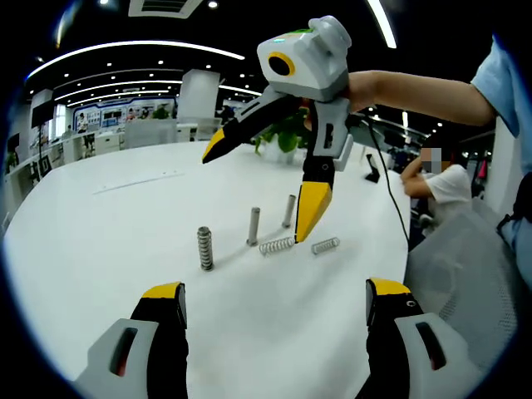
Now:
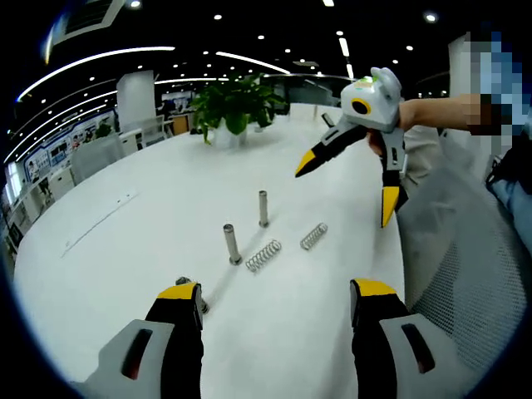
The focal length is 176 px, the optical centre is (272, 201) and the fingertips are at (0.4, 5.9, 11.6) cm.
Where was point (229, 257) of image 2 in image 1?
[247, 238]
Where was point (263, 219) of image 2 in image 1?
[287, 221]
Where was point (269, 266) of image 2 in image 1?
[279, 256]
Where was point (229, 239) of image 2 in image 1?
[253, 218]
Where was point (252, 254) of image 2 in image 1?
[267, 241]
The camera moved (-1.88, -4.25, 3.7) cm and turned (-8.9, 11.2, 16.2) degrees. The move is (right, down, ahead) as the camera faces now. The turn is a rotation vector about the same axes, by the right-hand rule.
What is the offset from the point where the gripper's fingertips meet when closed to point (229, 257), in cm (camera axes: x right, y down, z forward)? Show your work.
In image 1: (247, 238)
Lens distortion: too large to triangulate
Estimated depth ≈ 21.8 cm
Right of the camera ≈ -5.6 cm
Down from the camera ≈ 7.3 cm
From the fingertips = (right, down, depth) − fingertips = (-5.6, 7.3, 21.8) − (0.4, 5.9, 11.6) = (-6.0, 1.4, 10.2) cm
Between the fingers? no
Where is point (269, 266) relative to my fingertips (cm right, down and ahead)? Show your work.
In image 1: (279, 256)
Lens distortion: small
Corrected for the turn = (279, 256) rotated by (8.9, -11.2, -16.2) degrees = (256, 228)
Shift in y = 228 − 266 = -38 px
Pixels from centre = 228 − 201 = 27 px
Depth = (focal length × move down − pixels from centre × move ahead) / shift = (176 × (-4.25) − 27 × 3.7) / (-38) = (-748 − 99.9) / (-38) = -847.9 / (-38) = 22.3 cm
Right of the camera ≈ -0.5 cm
Down from the camera ≈ 8.6 cm
From the fingertips = (right, down, depth) − fingertips = (-0.5, 8.6, 22.3) − (0.4, 5.9, 11.6) = (-0.9, 2.7, 10.7) cm
Between the fingers? no
